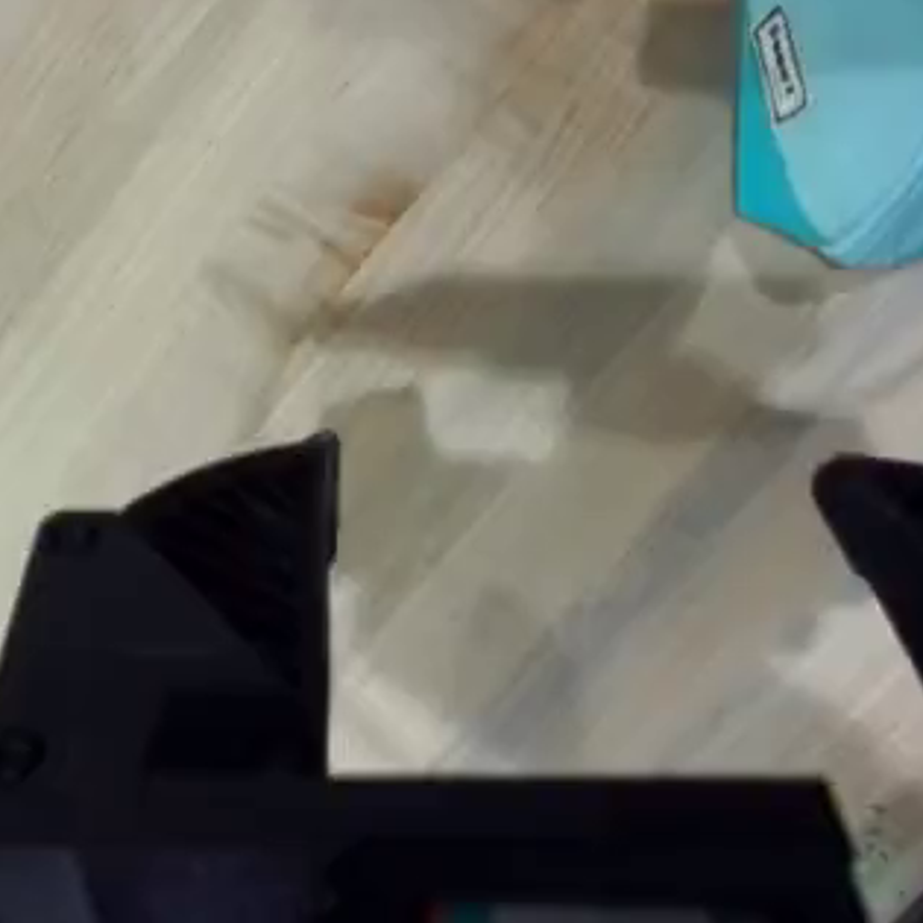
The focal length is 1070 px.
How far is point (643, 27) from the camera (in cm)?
37.6
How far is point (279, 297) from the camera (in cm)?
39.9
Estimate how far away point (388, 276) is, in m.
0.39
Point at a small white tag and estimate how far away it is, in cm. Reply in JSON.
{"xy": [780, 71], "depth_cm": 33.1}
